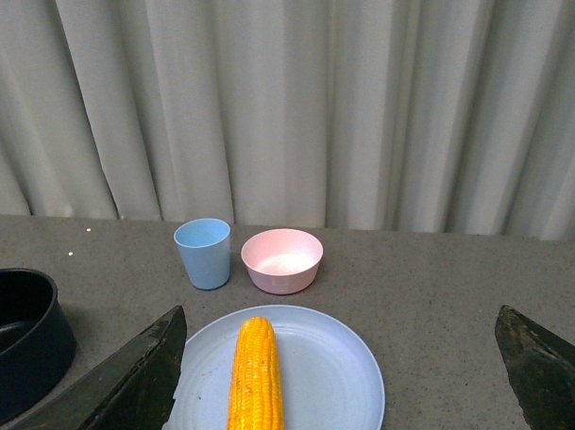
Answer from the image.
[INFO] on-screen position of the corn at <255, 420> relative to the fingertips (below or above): below
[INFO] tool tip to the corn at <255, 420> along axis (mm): 118
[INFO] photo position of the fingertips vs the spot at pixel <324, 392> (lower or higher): higher
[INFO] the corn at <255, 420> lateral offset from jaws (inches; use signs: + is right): -1.9
